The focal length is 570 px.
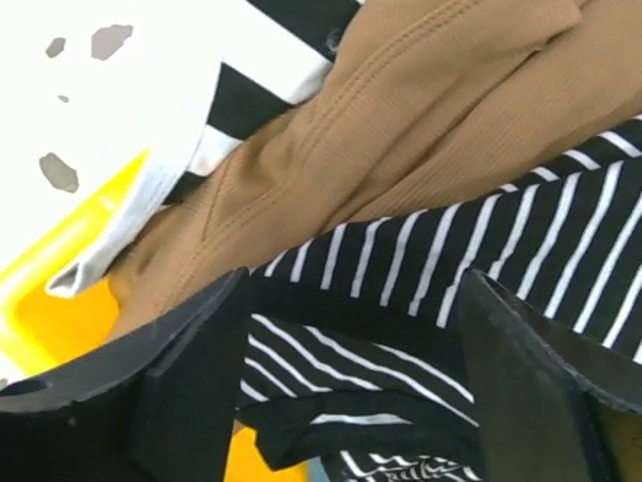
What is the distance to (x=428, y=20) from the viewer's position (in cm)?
15.4

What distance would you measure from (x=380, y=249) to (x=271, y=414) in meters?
0.075

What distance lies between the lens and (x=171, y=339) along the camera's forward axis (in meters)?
0.098

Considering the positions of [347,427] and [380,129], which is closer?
[380,129]

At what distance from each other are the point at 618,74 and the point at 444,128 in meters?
0.051

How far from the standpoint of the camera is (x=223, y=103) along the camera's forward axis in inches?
7.05

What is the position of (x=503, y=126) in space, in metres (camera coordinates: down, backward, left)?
(-0.033, -0.160, -0.053)

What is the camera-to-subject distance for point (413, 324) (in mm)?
179

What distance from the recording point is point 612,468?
6.1cm

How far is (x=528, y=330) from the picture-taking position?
9.8 centimetres

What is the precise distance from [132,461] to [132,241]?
13.7 centimetres

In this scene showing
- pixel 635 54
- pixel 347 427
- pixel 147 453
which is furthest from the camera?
pixel 347 427

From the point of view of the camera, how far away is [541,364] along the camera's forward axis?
0.084 meters

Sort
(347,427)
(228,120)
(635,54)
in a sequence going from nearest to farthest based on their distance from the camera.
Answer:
(635,54), (228,120), (347,427)

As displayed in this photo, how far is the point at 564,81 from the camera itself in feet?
0.514

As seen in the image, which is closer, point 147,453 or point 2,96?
point 147,453

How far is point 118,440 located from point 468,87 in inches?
5.31

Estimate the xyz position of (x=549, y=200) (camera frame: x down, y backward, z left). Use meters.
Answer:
(-0.012, -0.162, -0.067)

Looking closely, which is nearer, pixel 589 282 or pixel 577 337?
pixel 577 337

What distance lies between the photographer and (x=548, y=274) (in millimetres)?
168

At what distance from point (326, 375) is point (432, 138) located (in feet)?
0.281

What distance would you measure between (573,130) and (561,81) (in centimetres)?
1.5

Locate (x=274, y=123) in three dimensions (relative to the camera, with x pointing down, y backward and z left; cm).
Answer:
(-3.9, -19.1, 1.5)
